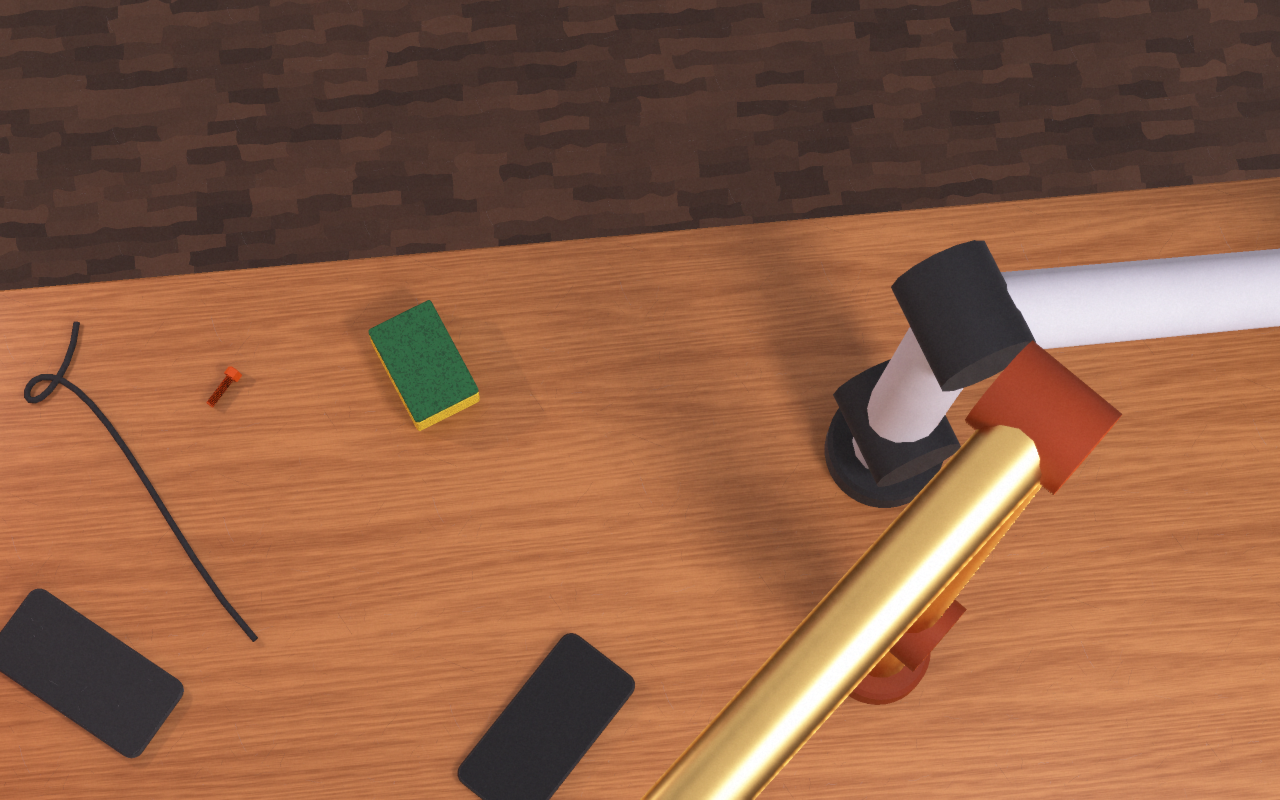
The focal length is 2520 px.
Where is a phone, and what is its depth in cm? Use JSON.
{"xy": [87, 673], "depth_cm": 208.8}
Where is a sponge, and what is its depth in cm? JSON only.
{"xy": [424, 365], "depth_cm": 214.0}
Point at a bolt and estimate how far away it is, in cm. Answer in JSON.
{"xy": [224, 385], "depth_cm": 215.7}
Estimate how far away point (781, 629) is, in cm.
212.0
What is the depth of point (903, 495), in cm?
211.9
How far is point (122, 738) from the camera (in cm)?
207.4
